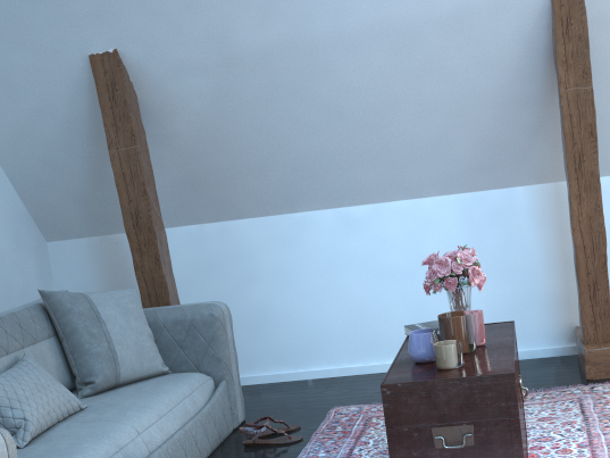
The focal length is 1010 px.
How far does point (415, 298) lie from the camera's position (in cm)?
558

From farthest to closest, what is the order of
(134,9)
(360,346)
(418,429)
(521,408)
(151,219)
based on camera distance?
(360,346) > (151,219) > (134,9) > (521,408) > (418,429)

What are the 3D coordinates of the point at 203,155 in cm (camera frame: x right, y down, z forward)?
(-53, -39, 542)

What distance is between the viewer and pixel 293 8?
4.73 metres

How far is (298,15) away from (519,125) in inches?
50.0

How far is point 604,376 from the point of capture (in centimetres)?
479

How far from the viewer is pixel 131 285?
5911 millimetres

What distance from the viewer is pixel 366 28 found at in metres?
4.77

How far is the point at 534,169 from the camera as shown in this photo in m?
5.32

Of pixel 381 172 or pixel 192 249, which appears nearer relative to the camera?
pixel 381 172

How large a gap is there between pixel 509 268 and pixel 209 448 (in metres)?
2.00

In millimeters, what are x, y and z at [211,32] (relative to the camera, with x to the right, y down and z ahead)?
(-438, -930, 4861)

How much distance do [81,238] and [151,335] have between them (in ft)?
4.78

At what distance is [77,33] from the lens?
4.93 meters

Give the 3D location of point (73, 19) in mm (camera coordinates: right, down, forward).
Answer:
(-1086, -982, 4875)

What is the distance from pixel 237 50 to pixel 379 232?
132cm

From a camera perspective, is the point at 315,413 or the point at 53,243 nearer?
the point at 315,413

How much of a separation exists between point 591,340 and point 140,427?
230cm

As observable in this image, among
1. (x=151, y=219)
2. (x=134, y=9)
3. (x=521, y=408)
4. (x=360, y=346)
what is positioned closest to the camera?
(x=521, y=408)

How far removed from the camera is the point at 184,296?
5849 millimetres

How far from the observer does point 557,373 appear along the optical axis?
504 cm

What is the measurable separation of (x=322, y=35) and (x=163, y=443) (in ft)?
6.76

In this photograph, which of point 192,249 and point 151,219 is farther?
point 192,249
